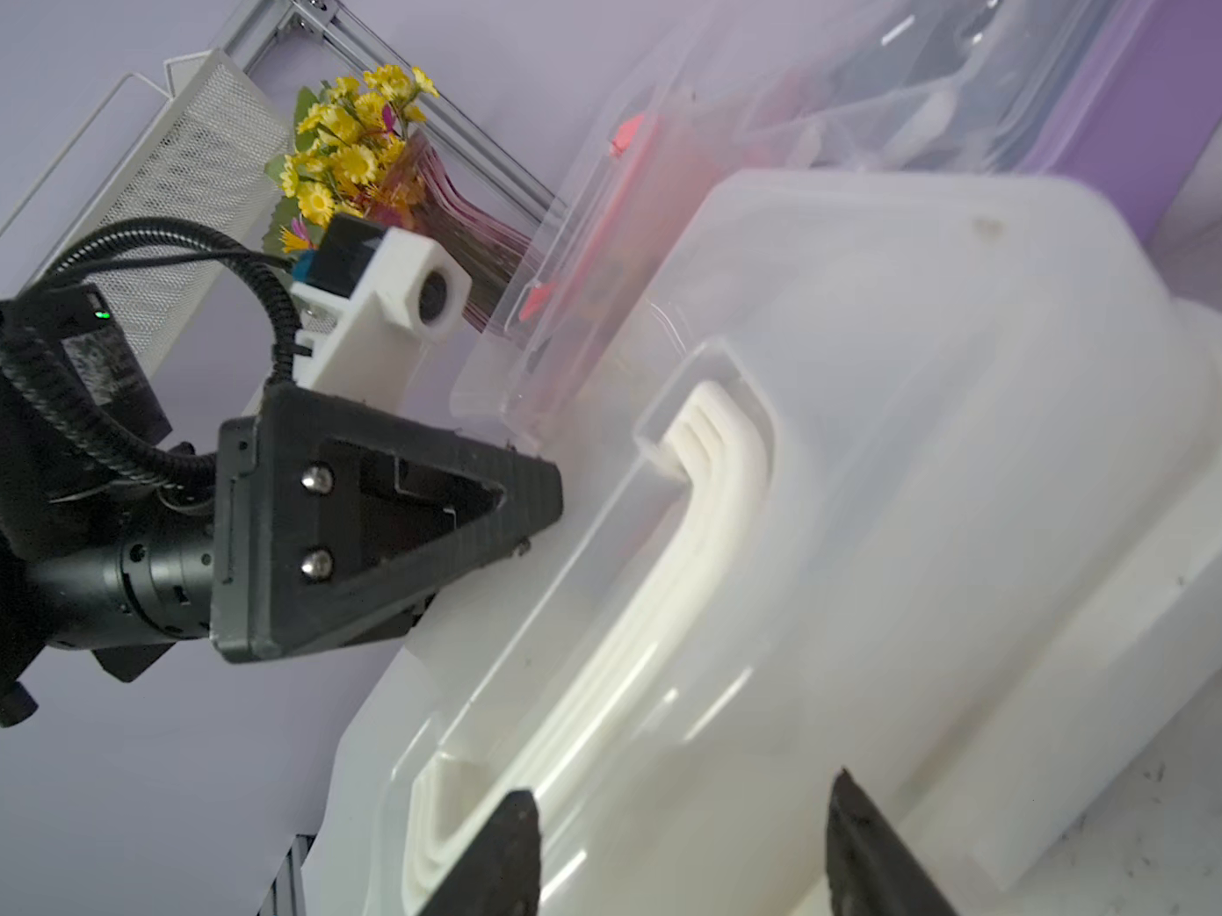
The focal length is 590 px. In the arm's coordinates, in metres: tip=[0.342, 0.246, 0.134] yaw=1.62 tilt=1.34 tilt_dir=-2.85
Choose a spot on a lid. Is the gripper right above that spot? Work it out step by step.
Lid: pixel (892, 424)
Spot straight below the gripper: (817, 869)
Gap right in the picture: about 0.054 m
Gap up in the picture: about 0.042 m
Picture right, in the arm's axes = (cos(yaw), sin(yaw)) = (cos(1.62), sin(1.62)) = (-0.049, 0.999)
Picture up, in the arm's axes = (-sin(yaw), cos(yaw)) = (-0.999, -0.049)
Move = gap right * picture right + gap up * picture up = 0.054 * (-0.049, 0.999) + 0.042 * (-0.999, -0.049) = (-0.045, 0.052) m
New position = tip + move = (0.342, 0.246) + (-0.045, 0.052) = (0.297, 0.298) m
Distance to move = sqrt((-0.045)^2 + 0.052^2) = 0.069 m
Lined up (within 0.02 m)? 0.069 >= 0.02, so no
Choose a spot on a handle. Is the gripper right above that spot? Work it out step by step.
Handle: pixel (655, 614)
Spot straight below the gripper: (817, 869)
Gap right in the picture: about 0.007 m, ignoring height (the point only appears left of the landing spot because of the viewpoint)
Gap up in the picture: about 0.027 m
Picture right, in the arm's axes = (cos(yaw), sin(yaw)) = (cos(1.62), sin(1.62)) = (-0.049, 0.999)
Picture up, in the arm's axes = (-sin(yaw), cos(yaw)) = (-0.999, -0.049)
Move = gap right * picture right + gap up * picture up = 0.007 * (-0.049, 0.999) + 0.027 * (-0.999, -0.049) = (-0.027, 0.006) m
New position = tip + move = (0.342, 0.246) + (-0.027, 0.006) = (0.315, 0.252) m
Distance to move = sqrt((-0.027)^2 + 0.006^2) = 0.028 m
Lined up (within 0.02 m)? 0.028 >= 0.02, so no
